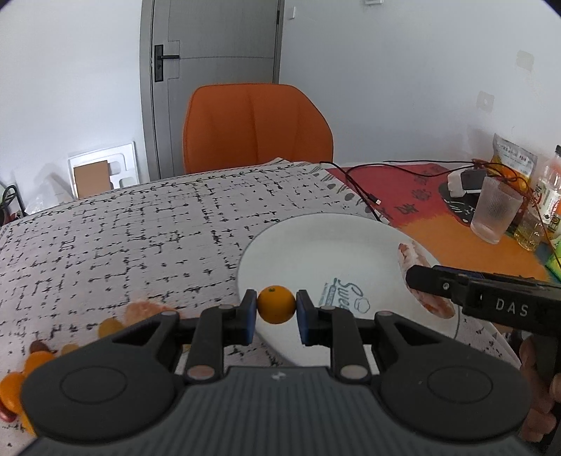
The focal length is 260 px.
Out of pixel 323,108 and pixel 220,278, closest to the camera is pixel 220,278.
How much farther pixel 186,107 is than pixel 321,87 from the camera: 0.2 meters.
A string stretched from pixel 220,278 to pixel 321,87 would measure 1.3 meters.
